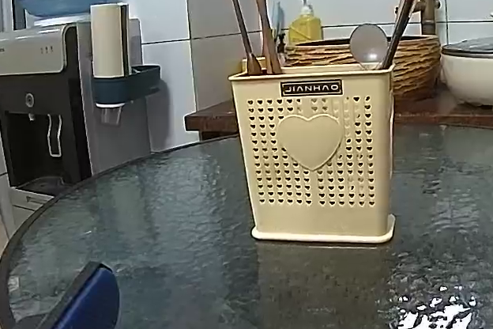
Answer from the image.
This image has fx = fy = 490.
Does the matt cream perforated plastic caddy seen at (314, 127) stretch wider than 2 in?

yes

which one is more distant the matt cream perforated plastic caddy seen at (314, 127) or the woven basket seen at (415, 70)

the woven basket

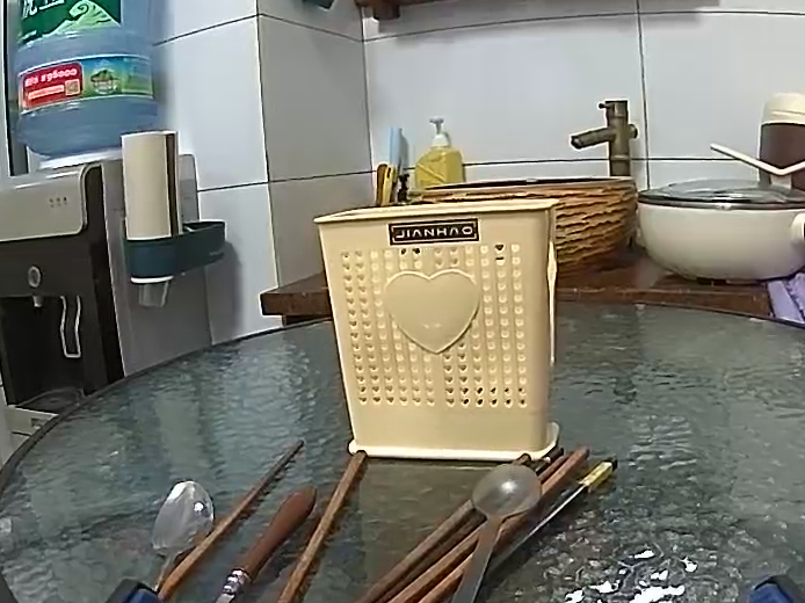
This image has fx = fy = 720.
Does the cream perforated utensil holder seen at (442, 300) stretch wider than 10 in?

no

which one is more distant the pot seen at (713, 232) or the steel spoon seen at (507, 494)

the pot

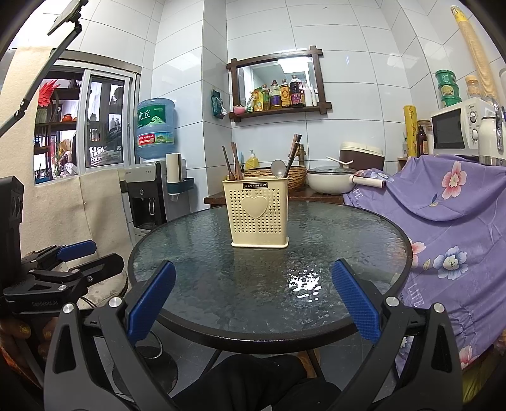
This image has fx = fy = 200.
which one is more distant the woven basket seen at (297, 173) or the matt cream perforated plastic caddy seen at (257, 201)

the woven basket

